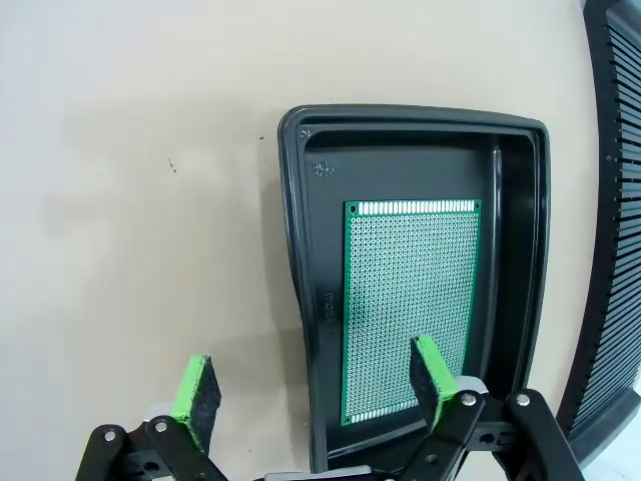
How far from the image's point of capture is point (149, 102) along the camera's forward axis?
0.399 ft

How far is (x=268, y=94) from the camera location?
5.39 inches

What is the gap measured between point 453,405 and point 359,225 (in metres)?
0.088

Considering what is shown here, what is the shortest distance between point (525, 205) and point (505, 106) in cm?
6.0

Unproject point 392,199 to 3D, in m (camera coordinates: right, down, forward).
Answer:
(0.034, -0.021, 0.163)

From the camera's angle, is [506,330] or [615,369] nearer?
[506,330]

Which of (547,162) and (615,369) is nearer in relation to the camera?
(547,162)

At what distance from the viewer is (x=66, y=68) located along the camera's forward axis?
0.106 metres

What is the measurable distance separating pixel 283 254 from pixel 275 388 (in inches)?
2.57

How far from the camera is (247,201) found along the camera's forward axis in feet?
0.467

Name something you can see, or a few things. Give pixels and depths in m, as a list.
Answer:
- flat BCB (413,306): 0.178 m

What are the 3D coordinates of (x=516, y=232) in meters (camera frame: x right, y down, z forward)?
(0.107, -0.006, 0.176)

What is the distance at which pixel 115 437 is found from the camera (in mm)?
83

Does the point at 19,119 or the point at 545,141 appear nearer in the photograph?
the point at 19,119

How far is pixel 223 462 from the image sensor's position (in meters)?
0.160

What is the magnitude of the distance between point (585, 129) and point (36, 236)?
0.342 meters

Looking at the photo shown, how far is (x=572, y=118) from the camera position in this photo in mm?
205

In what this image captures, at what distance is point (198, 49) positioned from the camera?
124mm
